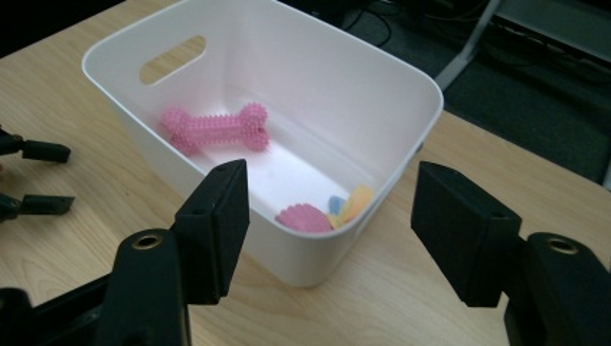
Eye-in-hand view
Q: Checking: how far is pixel column 532, row 214 from pixel column 473, row 16? Report lengths in centimetres.
A: 172.4 cm
Q: is pixel column 532, row 214 closer than 81 cm to the camera
Reply YES or NO.
A: YES
Q: Depth of pixel column 323, row 28 from the viewer? Report lengths in centimetres.
A: 29.3 cm
Q: Tell me the distance from the viewpoint to pixel column 81, row 253. Report lengths in centimetres.
A: 31.1 cm
Q: What depth would a depth sensor at the camera report for pixel column 473, row 16? Report lengths in centimetres.
A: 168.1 cm
Q: does pixel column 283, row 152 sit further than 94 cm away from the lens
Reply YES or NO.
A: NO
Q: What is the true 3D distance from pixel column 323, row 28 to pixel column 582, row 149? Report lengths in centimetres.
A: 149.1 cm
Q: Give me the range from the camera to pixel column 590, row 203. Report lengths in centimetres.
A: 36.9 cm
